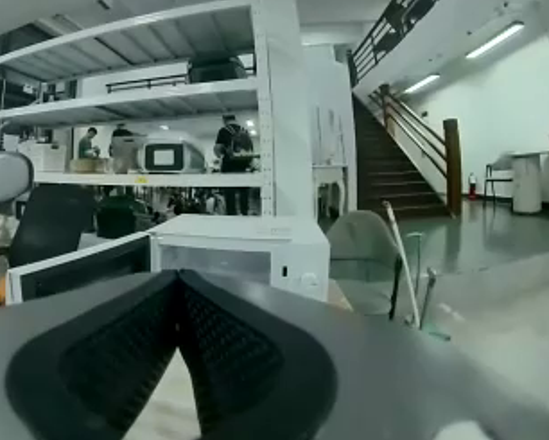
pixel (341, 29) camera distance: 19 feet
pixel (316, 88) to pixel (406, 220) straight line: 7 feet
pixel (388, 40) z-depth: 16 feet
more distant of pixel (406, 220) / pixel (316, 88): pixel (406, 220)
pixel (149, 137) camera range: 4 feet
